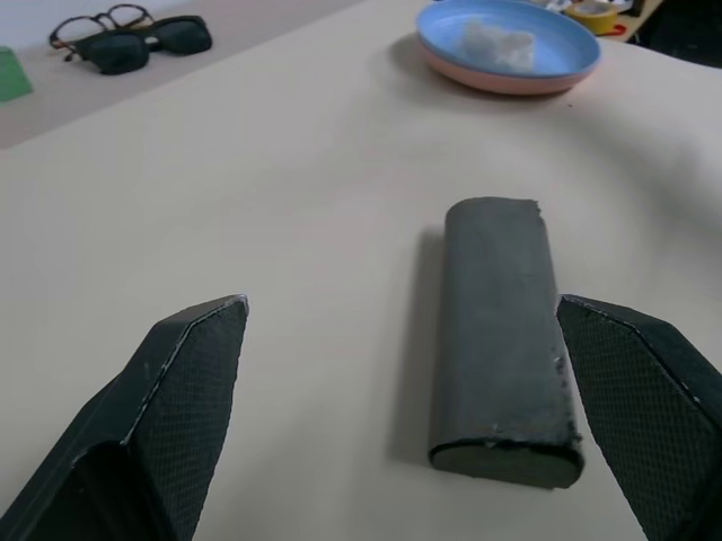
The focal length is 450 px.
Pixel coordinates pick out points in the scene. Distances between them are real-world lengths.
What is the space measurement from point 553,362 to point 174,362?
0.159 meters

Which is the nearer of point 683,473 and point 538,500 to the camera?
point 683,473

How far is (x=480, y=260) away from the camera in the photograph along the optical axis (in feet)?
0.751

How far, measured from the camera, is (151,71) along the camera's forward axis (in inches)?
18.95

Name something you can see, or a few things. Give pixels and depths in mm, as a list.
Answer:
- salmon pink plate [496,82]: 407 mm

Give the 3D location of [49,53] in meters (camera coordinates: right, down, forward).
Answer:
(-0.367, -0.255, 0.512)

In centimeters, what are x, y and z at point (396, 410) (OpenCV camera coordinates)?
(1.6, 6.7, 21.1)

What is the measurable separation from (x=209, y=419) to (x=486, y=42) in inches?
20.22

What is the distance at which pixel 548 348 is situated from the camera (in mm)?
187

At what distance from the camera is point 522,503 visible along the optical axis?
0.182 meters

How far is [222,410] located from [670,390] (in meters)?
0.075

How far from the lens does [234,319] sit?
3.75 inches

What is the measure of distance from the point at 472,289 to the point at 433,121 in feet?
0.751

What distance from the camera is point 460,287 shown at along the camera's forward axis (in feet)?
0.722

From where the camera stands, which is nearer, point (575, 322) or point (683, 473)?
point (683, 473)

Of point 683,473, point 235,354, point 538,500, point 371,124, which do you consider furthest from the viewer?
point 371,124

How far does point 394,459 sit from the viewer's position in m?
0.195

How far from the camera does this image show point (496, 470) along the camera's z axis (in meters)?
0.173
